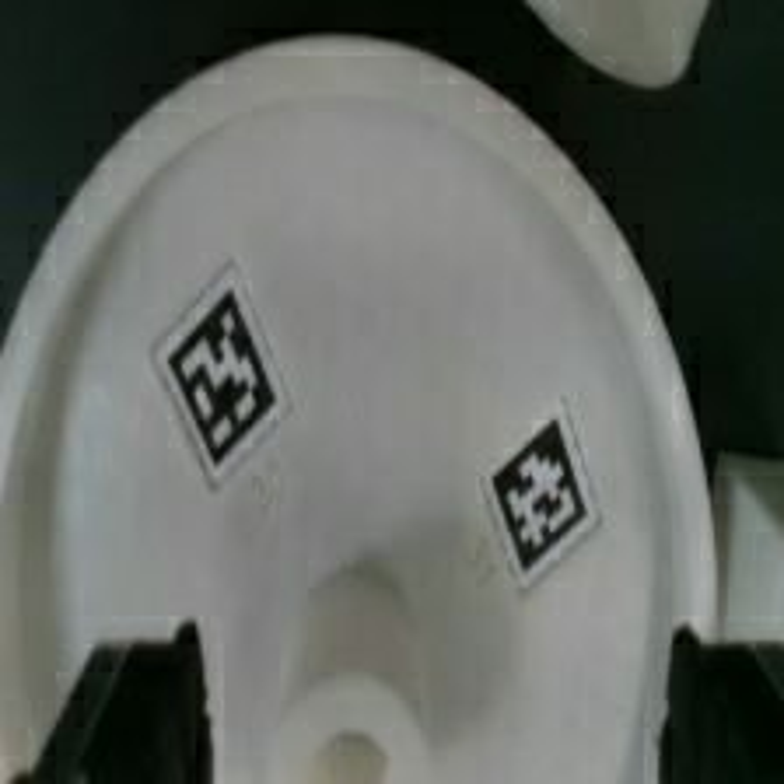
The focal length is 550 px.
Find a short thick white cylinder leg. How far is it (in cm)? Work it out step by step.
Position in the image: (355, 701)
Endpoints: (288, 679), (421, 679)
Span in the image = 421 − 288 = 133 px
Actual span ≈ 3.3 cm
Depth = focal length × actual span ÷ span in the image = 550 × 3.3 ÷ 133 = 13.6 cm
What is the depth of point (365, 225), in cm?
13.2
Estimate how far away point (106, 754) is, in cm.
6.7
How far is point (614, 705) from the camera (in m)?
0.16
